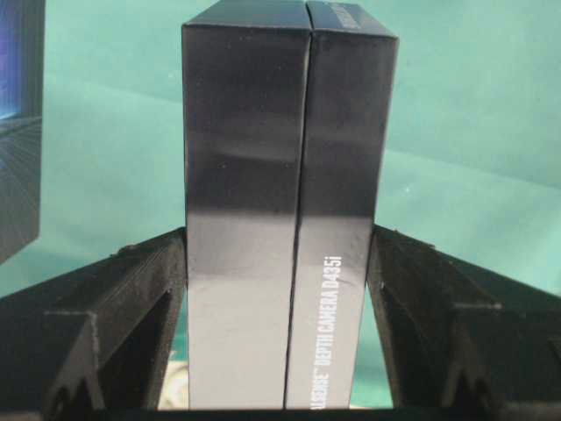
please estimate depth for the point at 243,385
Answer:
about 167 millimetres
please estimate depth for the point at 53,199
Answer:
about 499 millimetres
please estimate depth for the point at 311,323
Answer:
about 157 millimetres
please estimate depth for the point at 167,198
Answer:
about 494 millimetres
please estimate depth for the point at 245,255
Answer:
about 144 millimetres
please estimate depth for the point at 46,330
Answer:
about 88 millimetres
